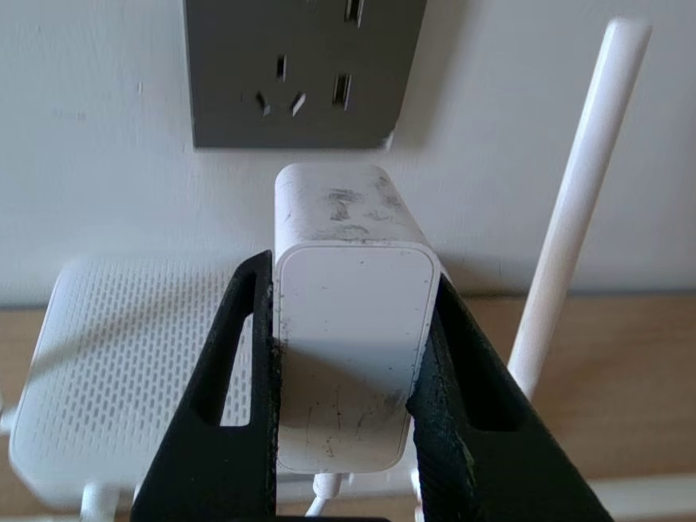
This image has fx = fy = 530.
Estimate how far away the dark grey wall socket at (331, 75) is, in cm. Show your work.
Actual size ~ 8.7 cm
Endpoints: (188, 75), (409, 75)
Apparent size = 409 - 188 = 221 px
Distance = focal length * actual size / apparent size = 530 * 8.7 / 221 = 20.9 cm
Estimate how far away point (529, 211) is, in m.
0.282
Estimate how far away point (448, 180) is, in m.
0.260
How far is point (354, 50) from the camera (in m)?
0.201
